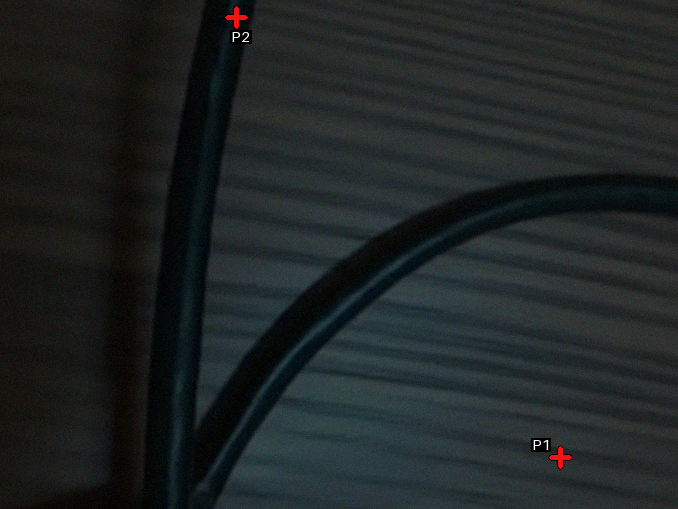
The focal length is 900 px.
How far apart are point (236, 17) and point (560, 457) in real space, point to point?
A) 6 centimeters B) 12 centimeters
A)
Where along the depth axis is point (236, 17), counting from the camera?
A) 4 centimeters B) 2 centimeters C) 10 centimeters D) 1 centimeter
C)
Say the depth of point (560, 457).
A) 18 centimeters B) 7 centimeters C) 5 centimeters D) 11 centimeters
D)
